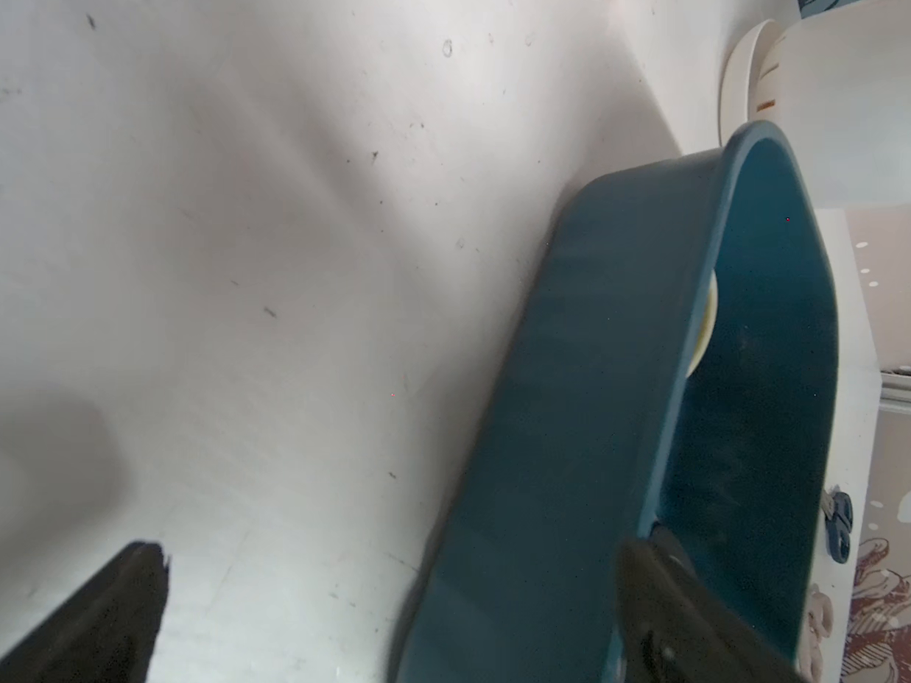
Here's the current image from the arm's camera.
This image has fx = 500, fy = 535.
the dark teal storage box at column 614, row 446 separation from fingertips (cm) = 6.6
